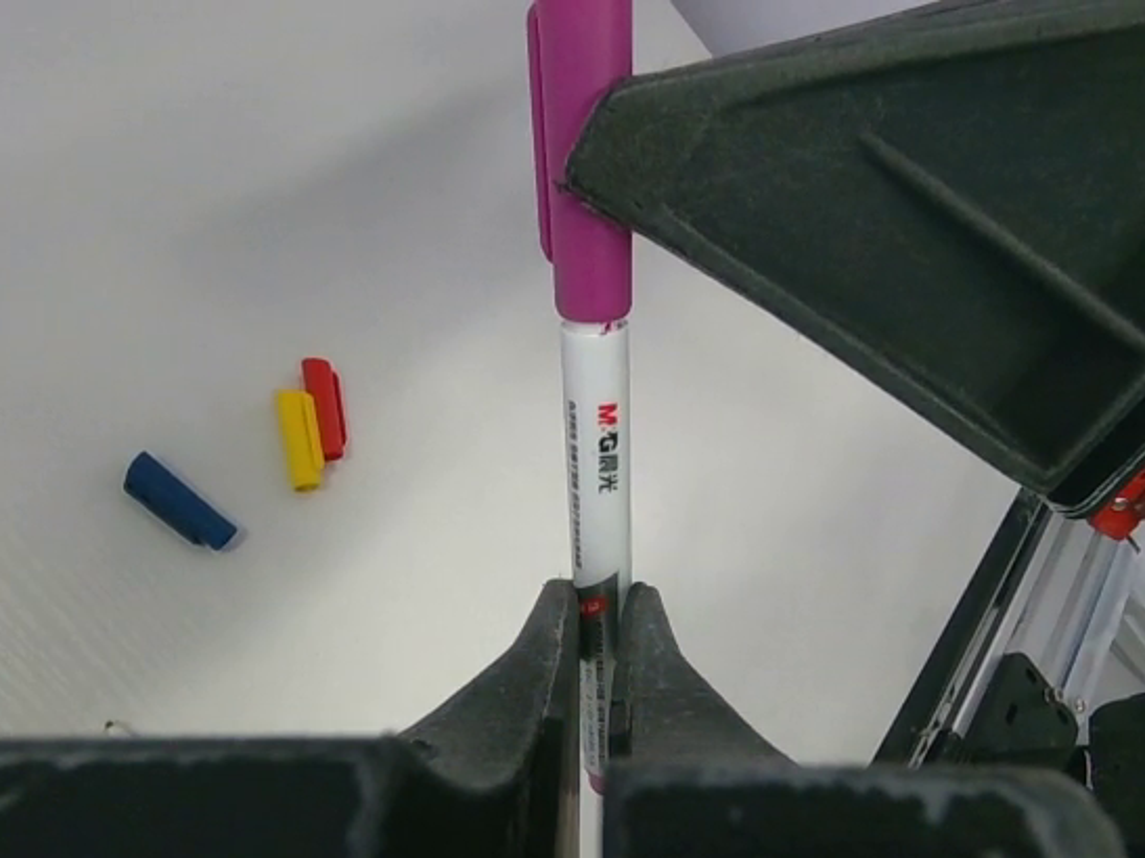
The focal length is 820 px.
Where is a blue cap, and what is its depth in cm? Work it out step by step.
Pixel: (151, 482)
Endpoints: (130, 467), (223, 545)
Apparent span = √((223 − 130)² + (545 − 467)²) = 121 px
Real span ≈ 4.1 cm
Depth = focal length × real span / apparent span = 820 × 4.1 / 121 = 27.8 cm
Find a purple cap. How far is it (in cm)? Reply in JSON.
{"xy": [578, 36], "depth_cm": 9.6}
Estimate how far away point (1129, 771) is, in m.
0.358
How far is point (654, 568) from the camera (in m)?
0.397
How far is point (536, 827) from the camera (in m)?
0.060
